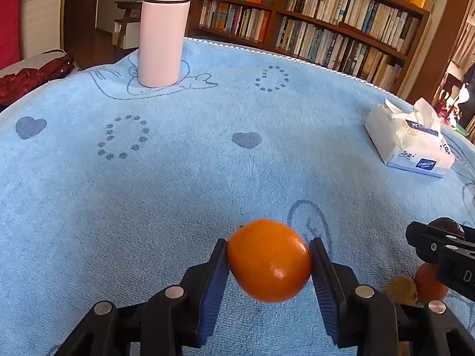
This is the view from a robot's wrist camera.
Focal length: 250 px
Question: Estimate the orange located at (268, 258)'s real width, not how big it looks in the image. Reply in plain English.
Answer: Close to 3.5 cm.

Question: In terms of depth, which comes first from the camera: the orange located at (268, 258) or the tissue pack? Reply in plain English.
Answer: The orange is in front.

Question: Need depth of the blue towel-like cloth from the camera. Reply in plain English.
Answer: About 16.5 cm from the camera.

